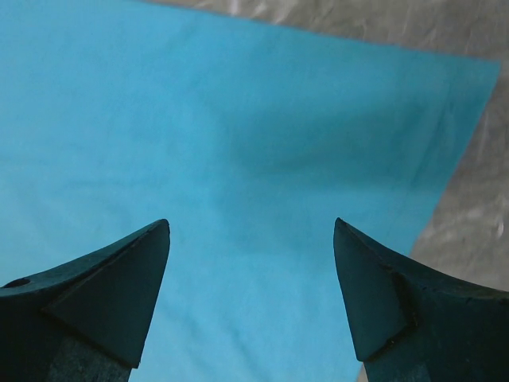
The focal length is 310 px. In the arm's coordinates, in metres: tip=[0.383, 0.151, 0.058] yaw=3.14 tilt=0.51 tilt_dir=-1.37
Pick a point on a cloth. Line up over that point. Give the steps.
Cloth: at (250, 133)
Where the gripper would land: (261, 190)
Error right in the image: about -0.007 m
Error up in the image: about 0.035 m
Image right, in the arm's axes = (cos(yaw), sin(yaw)) = (cos(3.14), sin(3.14)) = (-1.000, 0.002)
Image up, in the arm's axes = (-sin(yaw), cos(yaw)) = (-0.002, -1.000)
Move = error right * image right + error up * image up = -0.007 * (-1.000, 0.002) + 0.035 * (-0.002, -1.000) = (0.007, -0.035) m
Goal = tip + move = (0.383, 0.151) + (0.007, -0.035) = (0.390, 0.116) m
Distance to move = sqrt(0.007^2 + (-0.035)^2) = 0.036 m
Already lined up (within 0.02 m)? 0.036 >= 0.02, so no
